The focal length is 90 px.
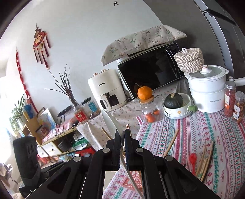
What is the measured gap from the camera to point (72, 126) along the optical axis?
0.785 metres

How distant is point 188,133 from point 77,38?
1152 millimetres

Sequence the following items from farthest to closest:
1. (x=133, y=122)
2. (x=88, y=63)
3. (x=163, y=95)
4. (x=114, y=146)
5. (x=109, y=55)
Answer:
1. (x=88, y=63)
2. (x=133, y=122)
3. (x=163, y=95)
4. (x=109, y=55)
5. (x=114, y=146)

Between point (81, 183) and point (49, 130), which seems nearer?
point (81, 183)

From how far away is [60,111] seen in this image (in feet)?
3.196

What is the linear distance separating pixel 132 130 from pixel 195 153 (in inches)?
21.22

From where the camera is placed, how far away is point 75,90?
87.9cm

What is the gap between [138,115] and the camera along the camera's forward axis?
2.228 ft

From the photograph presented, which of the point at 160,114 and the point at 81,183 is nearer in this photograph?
the point at 81,183

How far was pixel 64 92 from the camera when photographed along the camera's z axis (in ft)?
2.820

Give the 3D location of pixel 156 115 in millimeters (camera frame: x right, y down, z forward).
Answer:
(193, 46, 525)

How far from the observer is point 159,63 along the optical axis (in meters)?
0.516

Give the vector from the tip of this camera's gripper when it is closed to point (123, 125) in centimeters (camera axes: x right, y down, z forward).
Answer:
(0.5, 9.5, 58.2)

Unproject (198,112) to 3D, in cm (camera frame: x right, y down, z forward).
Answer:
(37.2, 2.3, 35.9)

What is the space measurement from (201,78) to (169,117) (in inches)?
9.37

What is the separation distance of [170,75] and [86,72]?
0.730 meters

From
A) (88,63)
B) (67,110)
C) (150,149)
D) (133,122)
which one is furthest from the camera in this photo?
(67,110)

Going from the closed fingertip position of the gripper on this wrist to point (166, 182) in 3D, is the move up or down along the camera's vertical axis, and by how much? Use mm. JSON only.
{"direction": "down", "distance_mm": 19}

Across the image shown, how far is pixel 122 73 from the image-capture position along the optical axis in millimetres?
535

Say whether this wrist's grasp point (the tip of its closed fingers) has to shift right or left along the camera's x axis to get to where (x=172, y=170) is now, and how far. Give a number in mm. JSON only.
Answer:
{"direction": "right", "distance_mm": 35}

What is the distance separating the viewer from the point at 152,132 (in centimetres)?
42.9

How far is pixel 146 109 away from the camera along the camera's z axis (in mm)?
485

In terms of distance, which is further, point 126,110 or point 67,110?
point 67,110

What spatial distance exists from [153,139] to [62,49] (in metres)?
1.150

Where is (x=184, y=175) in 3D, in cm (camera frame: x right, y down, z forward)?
(4.5, 5.0, 4.5)

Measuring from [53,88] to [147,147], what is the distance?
1116 millimetres

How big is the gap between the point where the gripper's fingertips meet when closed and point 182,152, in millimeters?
272
